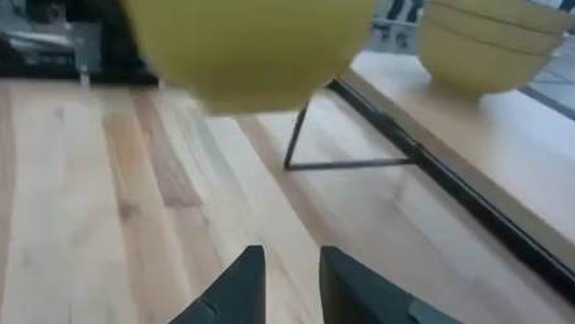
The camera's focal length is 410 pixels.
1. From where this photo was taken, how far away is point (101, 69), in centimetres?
57.4 centimetres
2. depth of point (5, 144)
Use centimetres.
41.4 centimetres
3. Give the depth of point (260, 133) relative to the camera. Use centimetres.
57.1 centimetres
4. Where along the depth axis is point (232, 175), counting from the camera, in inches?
18.4 inches
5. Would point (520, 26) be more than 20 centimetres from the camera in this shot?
yes
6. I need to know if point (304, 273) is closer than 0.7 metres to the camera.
yes
